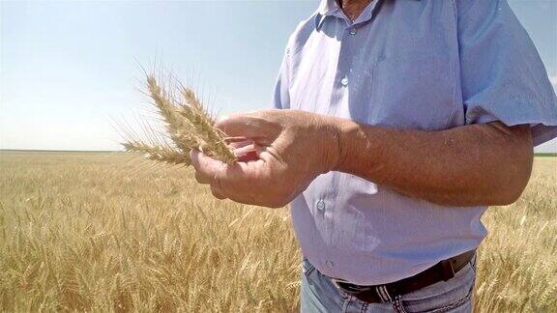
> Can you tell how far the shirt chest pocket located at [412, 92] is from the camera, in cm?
79.0 cm
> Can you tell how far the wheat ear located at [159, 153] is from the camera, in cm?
80.4 cm
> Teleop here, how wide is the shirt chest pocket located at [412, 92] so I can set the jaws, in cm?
10.7 cm
